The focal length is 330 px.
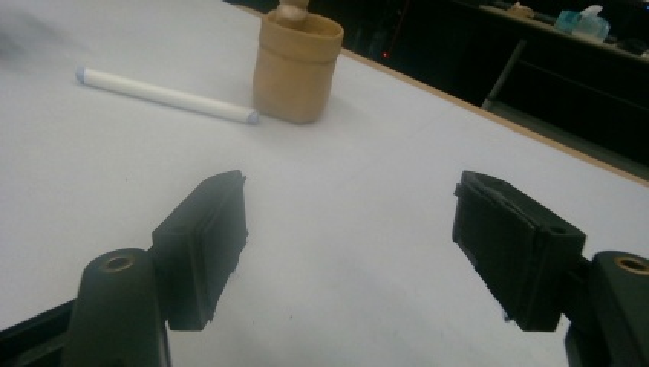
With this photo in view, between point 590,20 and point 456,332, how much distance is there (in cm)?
123.8

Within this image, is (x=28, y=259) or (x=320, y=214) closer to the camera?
(x=28, y=259)

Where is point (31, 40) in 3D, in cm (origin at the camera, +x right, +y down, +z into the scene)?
(-27.2, -13.3, 30.7)

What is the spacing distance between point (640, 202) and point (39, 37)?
23.71 inches

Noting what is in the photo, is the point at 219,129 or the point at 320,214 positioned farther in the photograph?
the point at 219,129

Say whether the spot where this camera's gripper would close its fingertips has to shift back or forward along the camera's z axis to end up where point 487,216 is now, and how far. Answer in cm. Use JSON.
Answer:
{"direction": "back", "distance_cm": 2.8}

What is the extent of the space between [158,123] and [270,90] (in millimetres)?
89

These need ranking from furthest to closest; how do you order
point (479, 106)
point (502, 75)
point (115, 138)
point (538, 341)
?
1. point (479, 106)
2. point (502, 75)
3. point (115, 138)
4. point (538, 341)

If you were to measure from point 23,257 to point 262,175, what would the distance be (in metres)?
0.126

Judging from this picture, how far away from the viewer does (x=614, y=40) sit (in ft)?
3.563

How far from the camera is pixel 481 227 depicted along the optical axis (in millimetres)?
87

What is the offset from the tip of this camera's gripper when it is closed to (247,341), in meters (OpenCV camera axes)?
(-0.040, 0.058, 0.022)

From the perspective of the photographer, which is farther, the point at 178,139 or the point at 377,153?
the point at 377,153

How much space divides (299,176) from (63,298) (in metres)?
0.143

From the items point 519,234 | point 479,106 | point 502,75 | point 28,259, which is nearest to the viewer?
point 519,234

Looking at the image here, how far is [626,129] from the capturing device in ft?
4.428

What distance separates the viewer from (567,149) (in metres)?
0.456

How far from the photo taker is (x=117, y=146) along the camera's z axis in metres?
0.215

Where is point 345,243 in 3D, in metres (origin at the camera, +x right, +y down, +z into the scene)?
(0.012, 0.035, 0.191)

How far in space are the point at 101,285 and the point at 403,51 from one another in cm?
194.5

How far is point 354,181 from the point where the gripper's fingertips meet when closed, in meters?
0.132

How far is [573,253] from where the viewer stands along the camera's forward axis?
67 mm

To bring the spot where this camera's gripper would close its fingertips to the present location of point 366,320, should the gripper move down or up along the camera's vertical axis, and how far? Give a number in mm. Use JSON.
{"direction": "down", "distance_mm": 58}

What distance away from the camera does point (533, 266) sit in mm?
70

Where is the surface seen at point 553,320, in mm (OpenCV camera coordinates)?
(50, 30, 73)

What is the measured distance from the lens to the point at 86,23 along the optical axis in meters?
0.370

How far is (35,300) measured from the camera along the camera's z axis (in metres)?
0.130
